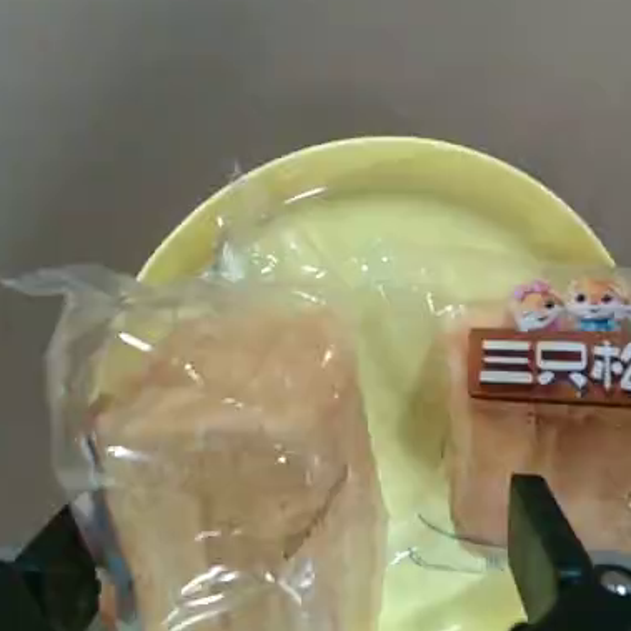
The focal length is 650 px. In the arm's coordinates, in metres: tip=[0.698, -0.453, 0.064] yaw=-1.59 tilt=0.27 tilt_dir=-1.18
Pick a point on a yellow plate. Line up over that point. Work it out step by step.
Yellow plate: at (427, 193)
Where the gripper would land: (323, 483)
Error right in the picture ≈ 0.045 m
Error up in the picture ≈ 0.076 m
Picture right, in the arm's axes = (cos(yaw), sin(yaw)) = (cos(-1.59), sin(-1.59)) = (-0.019, -1.000)
Picture up, in the arm's axes = (-sin(yaw), cos(yaw)) = (1.000, -0.019)
Move = error right × picture right + error up × picture up = 0.045 × (-0.019, -1.000) + 0.076 × (1.000, -0.019) = (0.075, -0.046) m
New position = tip + move = (0.698, -0.453) + (0.075, -0.046) = (0.773, -0.499) m
Length of the move = √(0.075² + (-0.046)²) = 0.088 m
Lined up before moving (within 0.02 m)? 0.088 ≥ 0.02, so no
